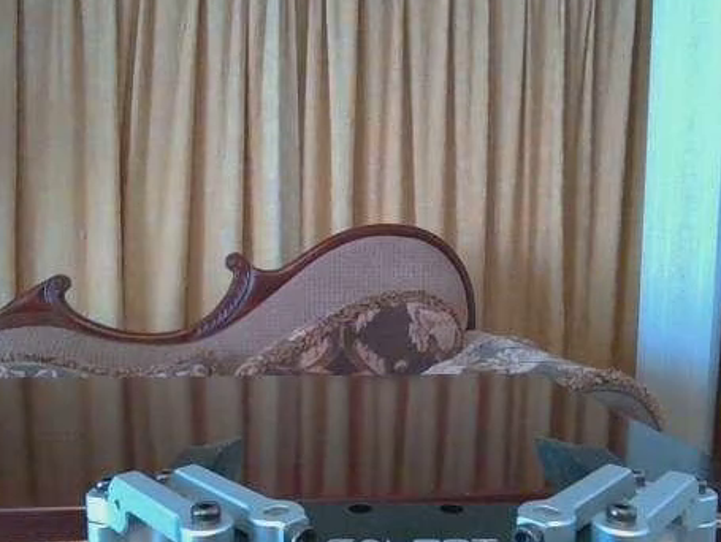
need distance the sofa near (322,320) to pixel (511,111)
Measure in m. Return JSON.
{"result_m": 1.45}
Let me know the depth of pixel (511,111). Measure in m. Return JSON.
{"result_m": 2.75}
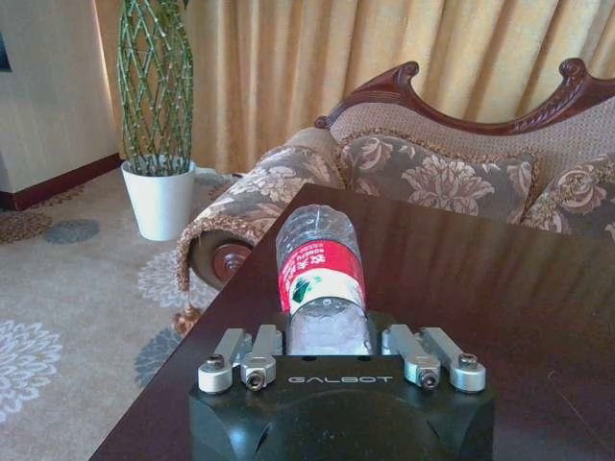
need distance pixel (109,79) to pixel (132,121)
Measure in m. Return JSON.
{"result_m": 0.97}
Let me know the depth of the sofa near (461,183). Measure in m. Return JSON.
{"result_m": 1.33}
